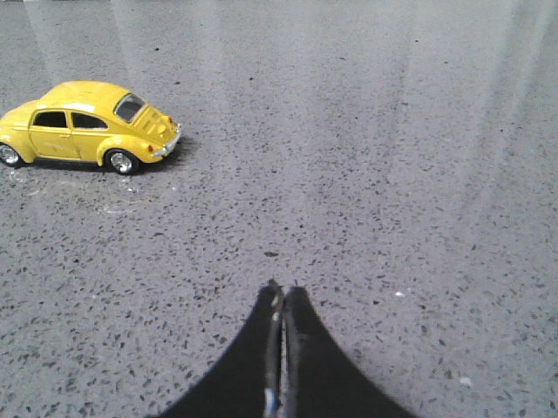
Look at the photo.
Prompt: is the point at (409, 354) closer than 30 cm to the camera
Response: Yes

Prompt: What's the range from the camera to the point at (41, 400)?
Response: ~13.9 cm

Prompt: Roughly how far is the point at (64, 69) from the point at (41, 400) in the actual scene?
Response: ~32.0 cm

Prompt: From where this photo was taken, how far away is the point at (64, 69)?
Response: ~37.8 cm

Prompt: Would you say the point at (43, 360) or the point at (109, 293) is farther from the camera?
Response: The point at (109, 293)

